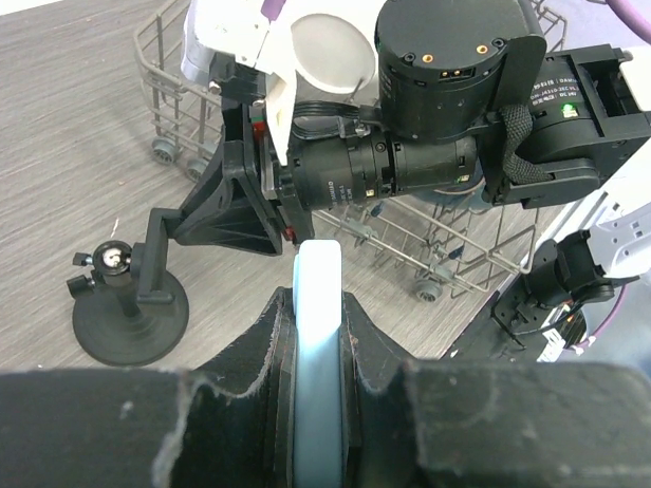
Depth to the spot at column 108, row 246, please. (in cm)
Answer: Approximately 28.4 centimeters
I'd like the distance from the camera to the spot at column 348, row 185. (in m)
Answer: Approximately 0.243 meters
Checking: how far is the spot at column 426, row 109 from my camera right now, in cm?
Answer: Approximately 19.2 centimeters
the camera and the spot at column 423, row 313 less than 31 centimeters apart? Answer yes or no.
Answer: No
